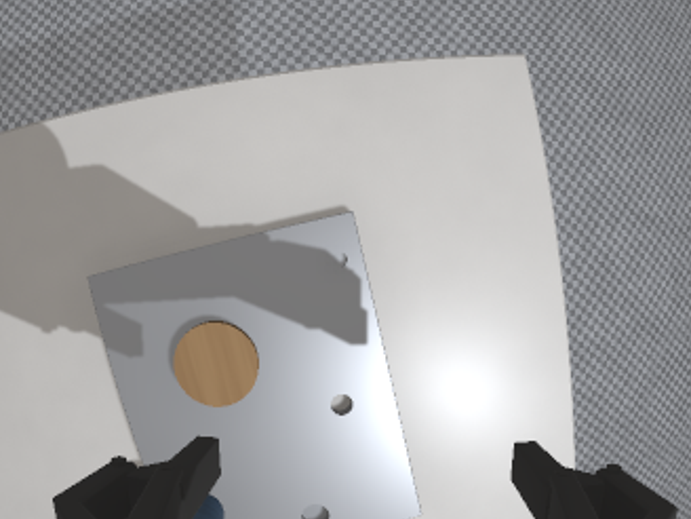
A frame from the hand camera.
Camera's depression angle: 83°
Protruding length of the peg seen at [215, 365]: 7 millimeters
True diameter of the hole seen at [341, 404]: 11 millimeters
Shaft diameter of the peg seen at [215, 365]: 39 millimeters
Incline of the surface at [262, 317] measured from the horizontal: 0°
